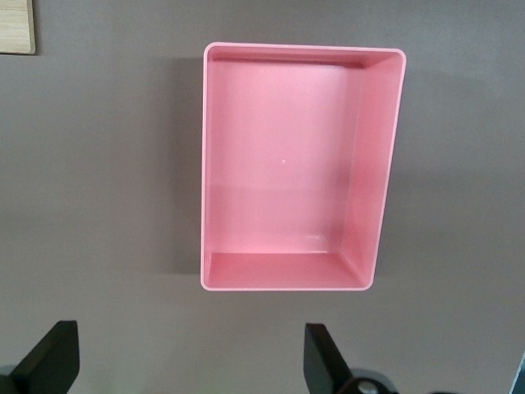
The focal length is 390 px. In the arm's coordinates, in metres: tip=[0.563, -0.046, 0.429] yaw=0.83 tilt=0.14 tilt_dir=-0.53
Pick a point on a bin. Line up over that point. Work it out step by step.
Bin: pixel (383, 170)
Going straight down, the gripper lands at: (201, 174)
Gap right in the image: about 0.235 m
Gap up in the image: about -0.002 m
Image right, in the arm's axes = (cos(yaw), sin(yaw)) = (cos(0.83), sin(0.83)) = (0.675, 0.738)
Image up, in the arm's axes = (-sin(yaw), cos(yaw)) = (-0.738, 0.675)
Move = gap right * image right + gap up * image up = 0.235 * (0.675, 0.738) + (-0.002) * (-0.738, 0.675) = (0.160, 0.172) m
New position = tip + move = (0.563, -0.046) + (0.160, 0.172) = (0.723, 0.126) m
Length of the move = sqrt(0.160^2 + 0.172^2) = 0.235 m
Already lined up (within 0.02 m)? 0.235 >= 0.02, so no
